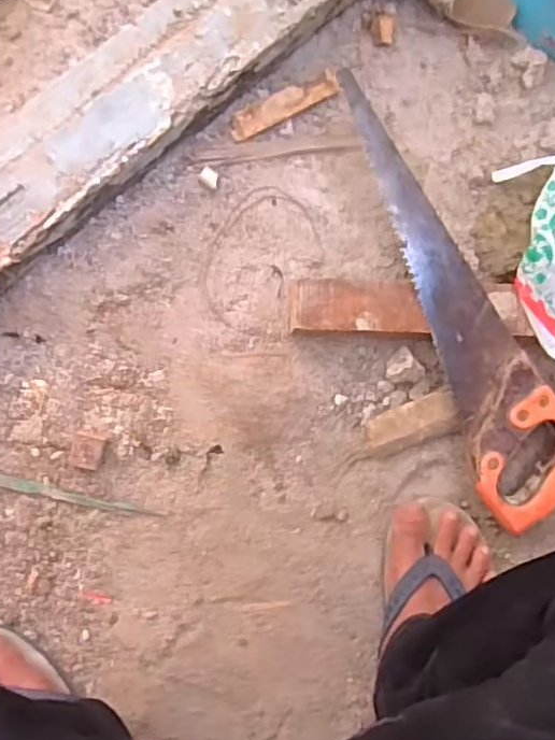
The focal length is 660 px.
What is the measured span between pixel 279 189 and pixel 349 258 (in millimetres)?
99

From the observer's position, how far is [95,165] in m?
0.591

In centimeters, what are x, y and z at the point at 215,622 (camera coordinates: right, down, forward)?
(-6.0, 24.0, 61.9)

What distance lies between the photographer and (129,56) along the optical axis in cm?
61.8

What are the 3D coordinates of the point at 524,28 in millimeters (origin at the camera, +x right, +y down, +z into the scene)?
(268, -373, 737)

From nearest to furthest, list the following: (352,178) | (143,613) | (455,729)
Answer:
(455,729) → (143,613) → (352,178)

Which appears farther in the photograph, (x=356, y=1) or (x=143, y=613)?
(x=356, y=1)

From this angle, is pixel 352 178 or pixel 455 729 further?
pixel 352 178

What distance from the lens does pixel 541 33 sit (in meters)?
0.730

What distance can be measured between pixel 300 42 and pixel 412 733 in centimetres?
61.3

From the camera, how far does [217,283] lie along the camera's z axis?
64.3 centimetres

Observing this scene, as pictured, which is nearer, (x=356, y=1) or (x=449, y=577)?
(x=449, y=577)

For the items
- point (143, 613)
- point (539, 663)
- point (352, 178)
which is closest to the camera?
point (539, 663)

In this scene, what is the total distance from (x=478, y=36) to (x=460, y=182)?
0.175 meters

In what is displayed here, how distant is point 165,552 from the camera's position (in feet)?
2.043

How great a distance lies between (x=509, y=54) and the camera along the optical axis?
0.739 metres

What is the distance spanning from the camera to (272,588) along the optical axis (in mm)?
638

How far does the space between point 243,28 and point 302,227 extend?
0.633 ft

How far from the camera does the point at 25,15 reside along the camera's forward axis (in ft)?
2.257

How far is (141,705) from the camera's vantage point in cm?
59.2

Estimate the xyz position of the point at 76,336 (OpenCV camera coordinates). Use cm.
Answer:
(-19.6, -3.3, 62.9)

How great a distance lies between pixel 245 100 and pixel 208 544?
44.8cm

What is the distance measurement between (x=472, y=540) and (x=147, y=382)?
0.346 metres
